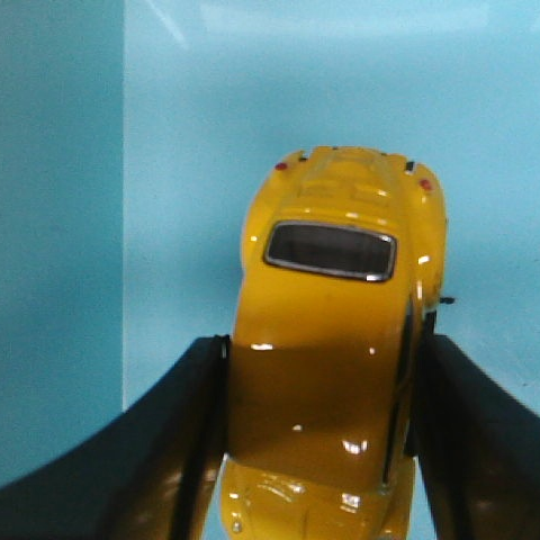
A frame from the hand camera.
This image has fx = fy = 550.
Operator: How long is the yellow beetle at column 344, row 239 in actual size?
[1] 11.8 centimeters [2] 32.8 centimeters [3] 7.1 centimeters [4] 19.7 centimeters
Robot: [3]
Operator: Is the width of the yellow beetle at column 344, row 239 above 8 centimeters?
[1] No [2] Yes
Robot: [1]
